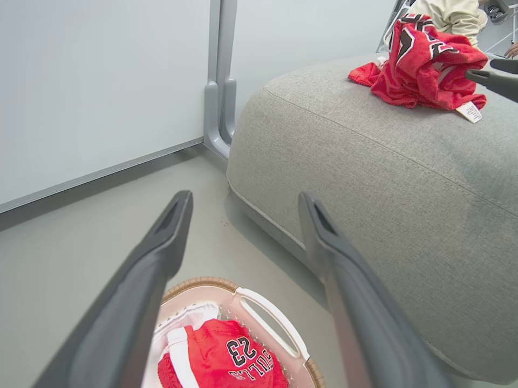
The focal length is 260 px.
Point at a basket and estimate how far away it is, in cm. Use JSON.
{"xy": [217, 290], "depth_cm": 37.4}
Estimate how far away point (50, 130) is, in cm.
49.3
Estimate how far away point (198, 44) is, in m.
0.60
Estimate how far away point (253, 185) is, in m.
0.50
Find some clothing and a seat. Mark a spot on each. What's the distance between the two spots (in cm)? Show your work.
Clothing: at (421, 78), depth ≈ 33.1 cm
Seat: at (449, 193), depth ≈ 30.2 cm
Gap in the image plane ≈ 15.0 cm
Depth gap = 33.1 - 30.2 = 2.9 cm
Total distance = sqrt(gap in the image plane^2 + depth gap^2) = sqrt(15.0^2 + 2.9^2) = 15.3 cm
